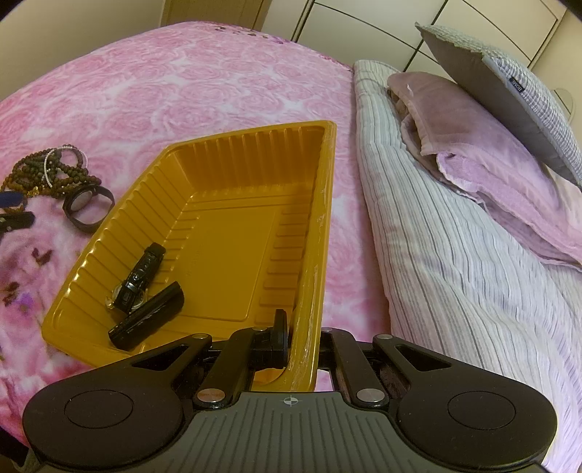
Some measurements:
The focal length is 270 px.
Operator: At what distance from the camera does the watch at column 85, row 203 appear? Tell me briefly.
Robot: The depth is 0.247 metres.
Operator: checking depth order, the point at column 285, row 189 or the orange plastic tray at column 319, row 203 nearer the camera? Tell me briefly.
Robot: The closer one is the orange plastic tray at column 319, row 203.
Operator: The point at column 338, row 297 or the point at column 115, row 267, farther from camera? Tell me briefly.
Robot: The point at column 338, row 297 is the more distant one.
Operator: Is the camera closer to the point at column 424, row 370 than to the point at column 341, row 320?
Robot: Yes
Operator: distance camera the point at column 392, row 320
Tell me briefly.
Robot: That's 0.262 metres.
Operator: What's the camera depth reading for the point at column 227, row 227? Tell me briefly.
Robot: Close to 0.255 metres.
